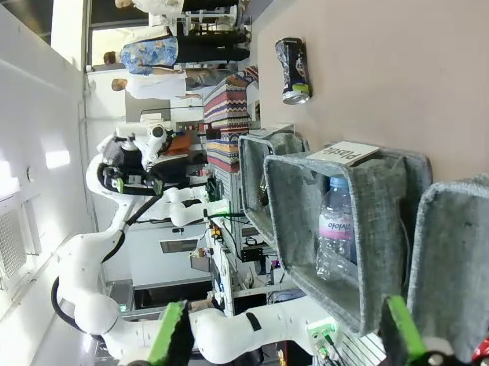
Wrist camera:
whats closer to the camera the silver can or the Can basket Answer: The Can basket
The silver can less wide than 0.1 metres? Answer: Yes
Distance between the Can basket at (459, 257) and the silver can at (291, 68) please
Round it. Answer: 0.49 metres
